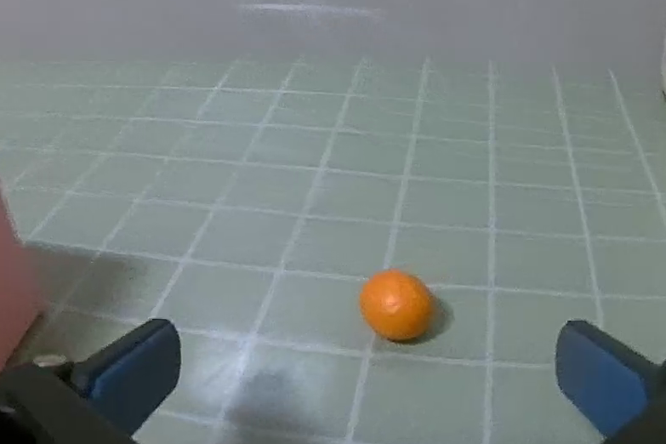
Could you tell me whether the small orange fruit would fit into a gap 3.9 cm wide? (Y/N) Y
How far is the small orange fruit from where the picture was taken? It's about 18.4 cm away.
